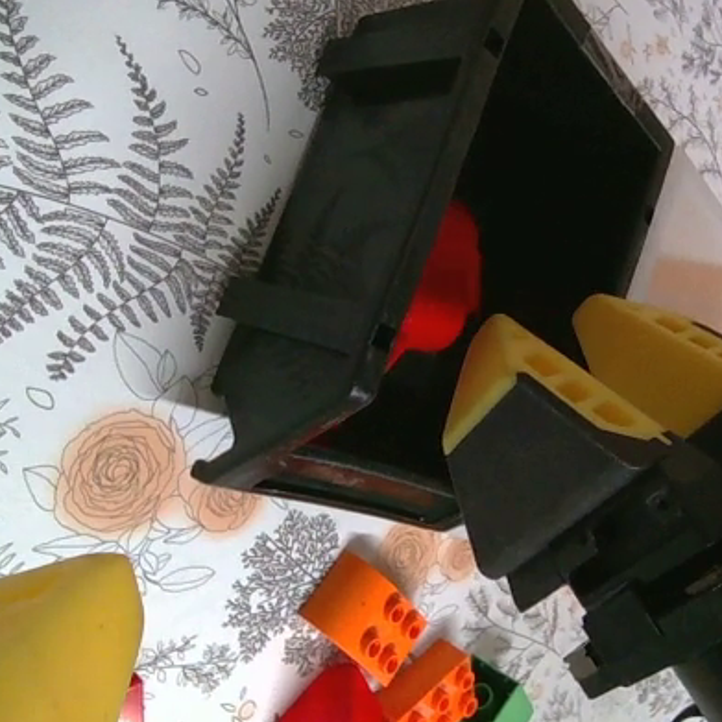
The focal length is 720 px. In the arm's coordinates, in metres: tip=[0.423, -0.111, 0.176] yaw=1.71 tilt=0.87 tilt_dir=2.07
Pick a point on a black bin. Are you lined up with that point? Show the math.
Black bin: pixel (372, 207)
Where the gripper would land if lowered straight down: (24, 379)
Gap right in the image: about 0.081 m
Gap up in the image: about 0.045 m
Image right, in the arm's axes = (cos(yaw), sin(yaw)) = (cos(1.71), sin(1.71)) = (-0.139, 0.990)
Image up, in the arm's axes = (-sin(yaw), cos(yaw)) = (-0.990, -0.139)
Move = gap right * image right + gap up * image up = 0.081 * (-0.139, 0.990) + 0.045 * (-0.990, -0.139) = (-0.056, 0.074) m
Target = tip + move = (0.423, -0.111) + (-0.056, 0.074) = (0.367, -0.037) m
Length of the move = sqrt((-0.056)^2 + 0.074^2) = 0.093 m
Lined up (within 0.02 m)? 0.093 >= 0.02, so no
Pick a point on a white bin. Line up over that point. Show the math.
White bin: pixel (695, 253)
Where the gripper would land if lowered straight down: (24, 379)
Gap right in the image: about 0.249 m
Gap up in the image: about 0.020 m
Image right, in the arm's axes = (cos(yaw), sin(yaw)) = (cos(1.71), sin(1.71)) = (-0.139, 0.990)
Image up, in the arm's axes = (-sin(yaw), cos(yaw)) = (-0.990, -0.139)
Move = gap right * image right + gap up * image up = 0.249 * (-0.139, 0.990) + 0.020 * (-0.990, -0.139) = (-0.054, 0.244) m
Target = tip + move = (0.423, -0.111) + (-0.054, 0.244) = (0.369, 0.133) m
Length of the move = sqrt((-0.054)^2 + 0.244^2) = 0.250 m
Already lined up (within 0.02 m)? 0.250 >= 0.02, so no
